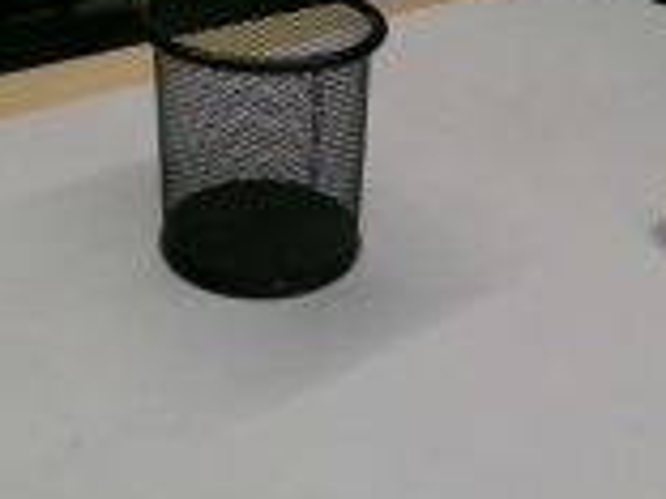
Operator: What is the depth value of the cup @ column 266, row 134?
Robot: Roughly 320 millimetres from the viewpoint.
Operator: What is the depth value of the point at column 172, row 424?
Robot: Roughly 301 millimetres from the viewpoint.
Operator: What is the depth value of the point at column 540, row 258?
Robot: Roughly 393 millimetres from the viewpoint.
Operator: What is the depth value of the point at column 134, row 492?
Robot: Roughly 276 millimetres from the viewpoint.
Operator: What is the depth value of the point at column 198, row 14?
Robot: Roughly 363 millimetres from the viewpoint.
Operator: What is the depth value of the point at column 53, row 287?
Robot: Roughly 359 millimetres from the viewpoint.
